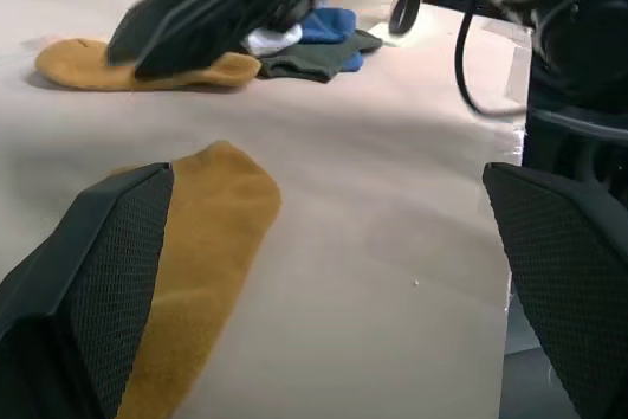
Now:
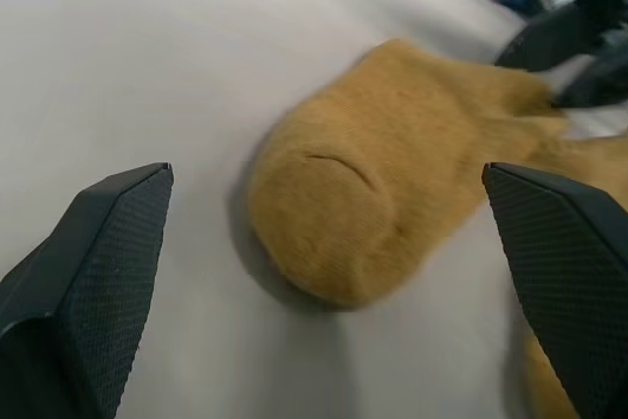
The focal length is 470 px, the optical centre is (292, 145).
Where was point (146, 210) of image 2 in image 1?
on the gripper
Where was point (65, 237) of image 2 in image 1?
on the gripper
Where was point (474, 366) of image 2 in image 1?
hidden
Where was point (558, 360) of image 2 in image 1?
on the gripper
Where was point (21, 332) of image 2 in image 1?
on the gripper
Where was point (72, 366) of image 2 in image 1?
on the gripper
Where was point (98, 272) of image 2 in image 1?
on the gripper
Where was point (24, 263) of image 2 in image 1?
on the gripper
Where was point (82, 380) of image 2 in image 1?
on the gripper
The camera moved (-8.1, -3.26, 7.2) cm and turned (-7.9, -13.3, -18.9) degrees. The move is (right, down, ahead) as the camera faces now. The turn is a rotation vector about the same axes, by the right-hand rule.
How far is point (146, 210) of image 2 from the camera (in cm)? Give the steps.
Match in image 1: it moves with the camera, so can't triangulate
Estimated depth: about 8.6 cm
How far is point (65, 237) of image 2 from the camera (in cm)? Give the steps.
Match in image 1: it moves with the camera, so can't triangulate
Estimated depth: about 6.7 cm
